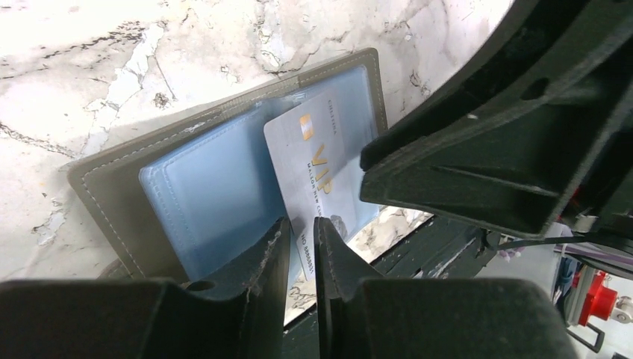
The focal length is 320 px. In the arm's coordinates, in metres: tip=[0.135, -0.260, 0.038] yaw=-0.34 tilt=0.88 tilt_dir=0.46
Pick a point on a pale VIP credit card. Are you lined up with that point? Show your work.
Pale VIP credit card: pixel (304, 137)
Going straight down, the gripper lands at: (281, 213)
Offset right in the image ≈ 0.011 m
Offset up in the image ≈ 0.038 m
Image right, in the arm's axes = (cos(yaw), sin(yaw)) = (cos(-0.34), sin(-0.34)) = (0.943, -0.333)
Image up, in the arm's axes = (-sin(yaw), cos(yaw)) = (0.333, 0.943)
Move = offset right · image right + offset up · image up = 0.011 · (0.943, -0.333) + 0.038 · (0.333, 0.943) = (0.023, 0.032) m
New position = tip + move = (0.135, -0.260) + (0.023, 0.032) = (0.158, -0.228) m
Distance to move = √(0.023² + 0.032²) = 0.039 m
Lined up (within 0.02 m)? 0.039 ≥ 0.02, so no
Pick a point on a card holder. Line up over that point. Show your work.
Card holder: pixel (104, 179)
Going straight down, the gripper lands at: (281, 213)
Offset right in the image ≈ -0.070 m
Offset up in the image ≈ 0.028 m
Image right, in the arm's axes = (cos(yaw), sin(yaw)) = (cos(-0.34), sin(-0.34)) = (0.943, -0.333)
Image up, in the arm's axes = (-sin(yaw), cos(yaw)) = (0.333, 0.943)
Move = offset right · image right + offset up · image up = -0.070 · (0.943, -0.333) + 0.028 · (0.333, 0.943) = (-0.057, 0.050) m
New position = tip + move = (0.135, -0.260) + (-0.057, 0.050) = (0.078, -0.210) m
Distance to move = √((-0.057)² + 0.050²) = 0.076 m
Lined up to begin with (within 0.02 m)? 0.076 ≥ 0.02, so no
